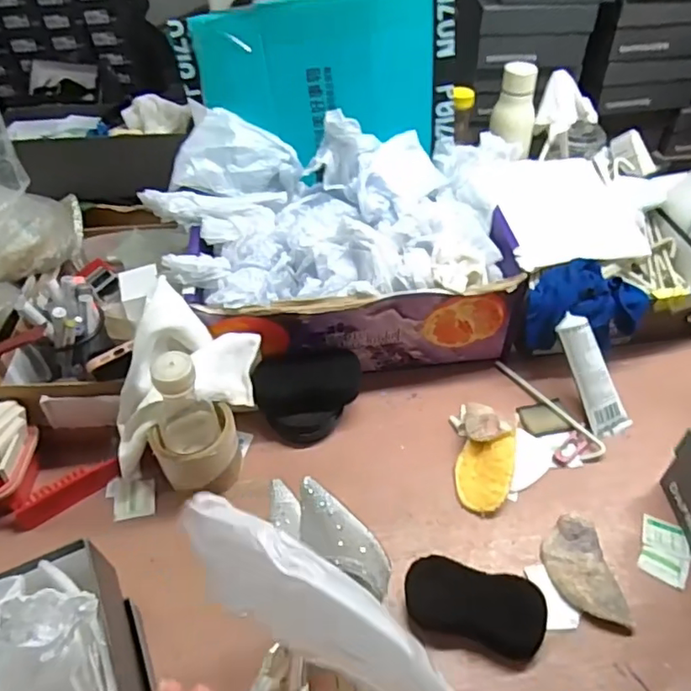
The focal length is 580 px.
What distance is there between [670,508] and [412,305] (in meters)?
0.351

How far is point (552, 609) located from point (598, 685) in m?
0.068

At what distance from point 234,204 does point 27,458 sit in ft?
1.261

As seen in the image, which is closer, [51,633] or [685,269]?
[51,633]

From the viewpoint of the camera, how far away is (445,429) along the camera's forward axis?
2.281 ft

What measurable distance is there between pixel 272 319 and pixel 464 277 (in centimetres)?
22.3

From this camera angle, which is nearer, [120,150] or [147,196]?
[147,196]

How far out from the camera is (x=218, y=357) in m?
0.647

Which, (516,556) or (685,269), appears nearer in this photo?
(516,556)

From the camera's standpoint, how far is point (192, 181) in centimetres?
77.7

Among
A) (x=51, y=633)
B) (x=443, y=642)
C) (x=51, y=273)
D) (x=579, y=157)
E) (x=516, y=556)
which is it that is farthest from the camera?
(x=579, y=157)

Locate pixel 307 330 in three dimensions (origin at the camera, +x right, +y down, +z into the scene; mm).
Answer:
(-46, -18, 699)

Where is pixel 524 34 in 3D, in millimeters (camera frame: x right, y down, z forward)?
(282, -492, 923)

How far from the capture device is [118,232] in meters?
0.849

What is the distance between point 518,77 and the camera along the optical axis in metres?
0.863

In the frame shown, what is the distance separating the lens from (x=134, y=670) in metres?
0.492

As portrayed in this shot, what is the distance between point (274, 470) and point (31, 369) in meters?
0.328

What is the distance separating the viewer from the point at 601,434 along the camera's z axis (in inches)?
26.77

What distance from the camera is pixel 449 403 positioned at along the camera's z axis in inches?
28.48

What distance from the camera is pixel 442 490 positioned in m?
0.648

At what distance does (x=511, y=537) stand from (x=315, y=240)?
0.412 m

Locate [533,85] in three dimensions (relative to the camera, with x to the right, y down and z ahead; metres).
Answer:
(0.278, -0.384, 0.863)

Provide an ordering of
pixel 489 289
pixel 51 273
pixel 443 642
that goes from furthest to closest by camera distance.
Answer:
pixel 51 273 → pixel 489 289 → pixel 443 642
